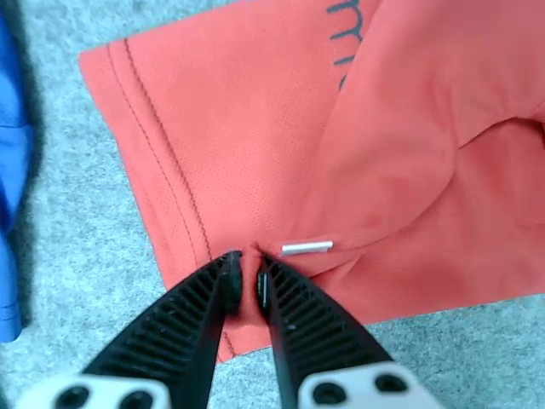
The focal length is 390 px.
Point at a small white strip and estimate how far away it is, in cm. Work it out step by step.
Location: (318, 246)
Endpoints: (282, 250), (332, 245)
Size in pixels = √((332 - 282)² + (250 - 245)²) = 50 px
True size ≈ 1.8 cm
Depth = focal length · true size / size in pixels = 390 · 1.8 / 50 = 14.0 cm
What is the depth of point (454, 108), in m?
0.129
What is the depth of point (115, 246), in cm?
16.7
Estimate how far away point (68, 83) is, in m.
0.146
